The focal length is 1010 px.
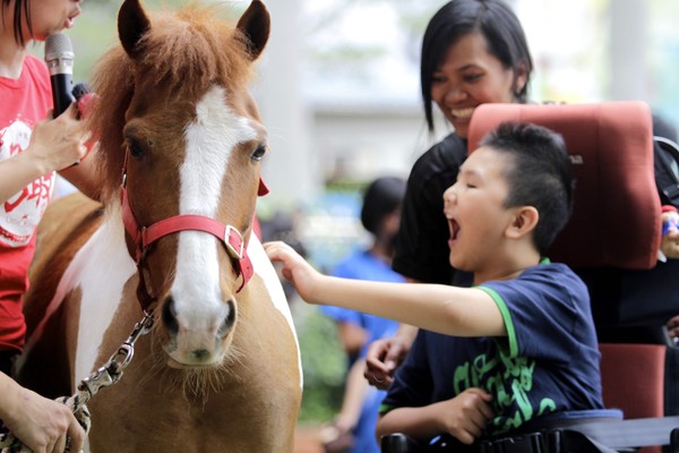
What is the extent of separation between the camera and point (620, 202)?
3336 millimetres

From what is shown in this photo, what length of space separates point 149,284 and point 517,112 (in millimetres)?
1464

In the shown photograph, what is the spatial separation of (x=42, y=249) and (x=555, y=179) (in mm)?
2179

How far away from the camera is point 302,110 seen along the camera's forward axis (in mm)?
15883

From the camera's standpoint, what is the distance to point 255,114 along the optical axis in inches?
114

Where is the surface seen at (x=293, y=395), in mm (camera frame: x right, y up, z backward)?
(-139, -514, -3064)

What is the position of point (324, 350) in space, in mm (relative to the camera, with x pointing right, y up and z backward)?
(-137, -1107, -9016)

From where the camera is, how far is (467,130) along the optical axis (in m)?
3.78

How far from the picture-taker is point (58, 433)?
262 centimetres

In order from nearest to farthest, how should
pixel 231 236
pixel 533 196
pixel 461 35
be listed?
pixel 231 236, pixel 533 196, pixel 461 35

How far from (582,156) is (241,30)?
125 centimetres

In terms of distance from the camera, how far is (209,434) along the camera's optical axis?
114 inches

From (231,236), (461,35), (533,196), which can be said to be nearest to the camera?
(231,236)

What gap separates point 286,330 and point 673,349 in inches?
54.0

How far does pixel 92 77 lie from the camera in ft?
10.00

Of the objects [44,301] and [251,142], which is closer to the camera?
[251,142]

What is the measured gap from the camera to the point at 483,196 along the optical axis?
3.12 m

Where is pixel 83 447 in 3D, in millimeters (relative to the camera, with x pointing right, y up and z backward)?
(-757, -653, -2980)

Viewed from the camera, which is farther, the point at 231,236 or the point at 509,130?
the point at 509,130

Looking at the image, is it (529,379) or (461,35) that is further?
(461,35)

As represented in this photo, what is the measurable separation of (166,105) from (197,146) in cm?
17

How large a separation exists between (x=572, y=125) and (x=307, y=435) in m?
5.54

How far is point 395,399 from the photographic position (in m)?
3.36
